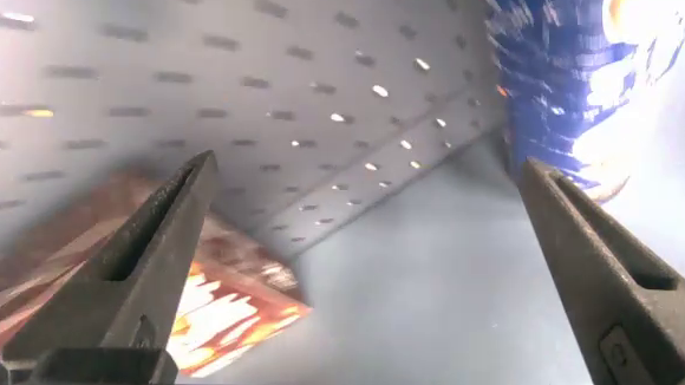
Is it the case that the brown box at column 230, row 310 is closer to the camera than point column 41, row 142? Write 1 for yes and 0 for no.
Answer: 0
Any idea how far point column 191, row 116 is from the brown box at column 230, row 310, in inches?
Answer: 4.3 in
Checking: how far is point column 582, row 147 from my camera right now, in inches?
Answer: 6.8 in
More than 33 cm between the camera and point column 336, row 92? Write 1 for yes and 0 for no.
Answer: 0
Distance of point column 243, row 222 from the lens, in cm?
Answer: 23.8 cm
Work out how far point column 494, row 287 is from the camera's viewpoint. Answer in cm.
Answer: 24.2 cm
